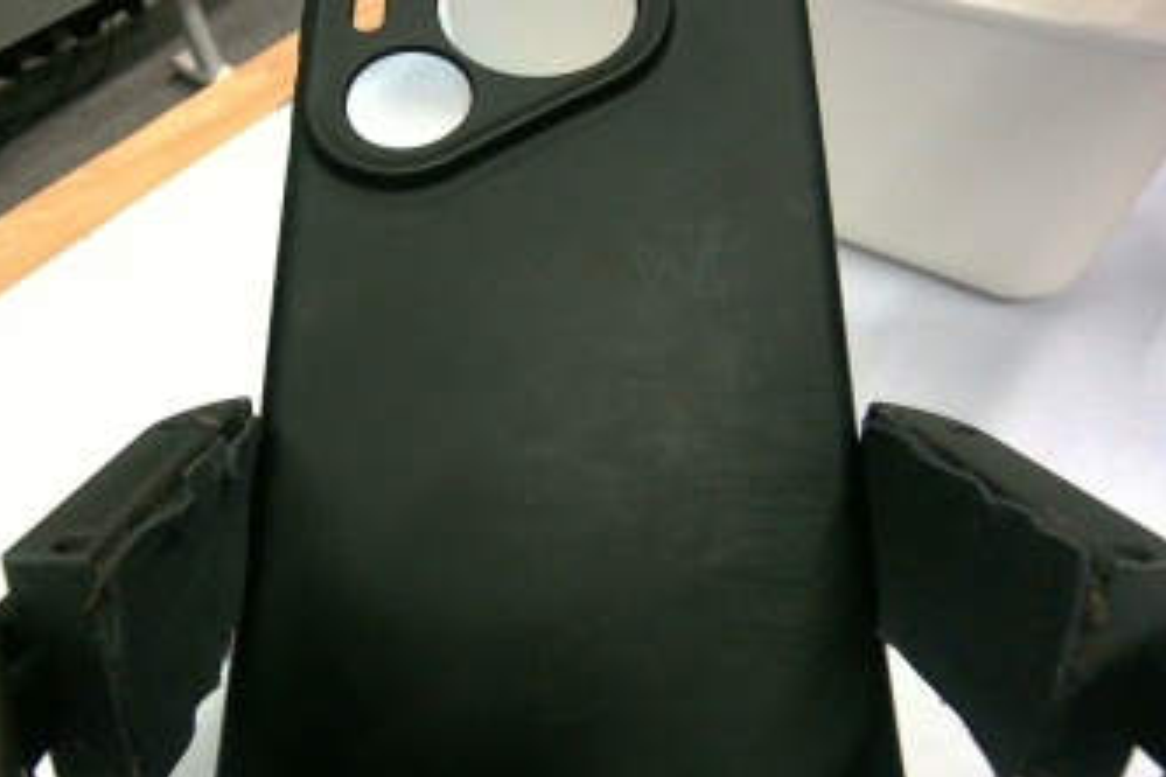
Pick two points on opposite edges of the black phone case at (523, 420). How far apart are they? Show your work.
Real span ≈ 6.8 cm
Edges: (267, 420), (852, 420)
Apparent span = 852 − 267 = 585 px
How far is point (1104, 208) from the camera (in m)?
0.220
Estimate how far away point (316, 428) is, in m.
0.087
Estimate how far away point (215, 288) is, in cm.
31.8
